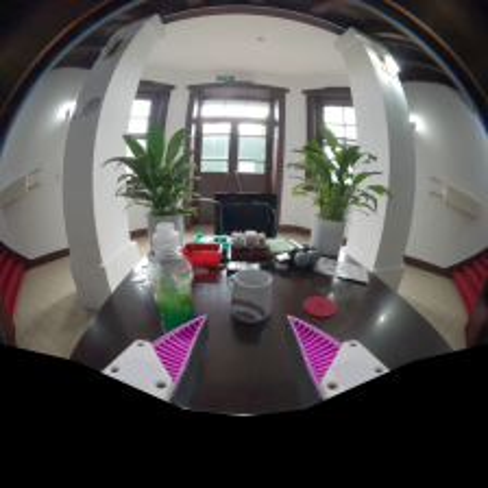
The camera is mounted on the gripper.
Quick check: the pale cup wider than 4 cm? Answer yes or no.
Answer:
yes
The pale cup length (cm)? Just the number.
Answer:
12.0
Find the distance between the dark double door seen at (234,149) and the pale cup seen at (253,295). (in cm) Just the number.
Answer:
383.0
Who's farther from the camera here, the red container or the bare dark table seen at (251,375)?
Answer:
red container
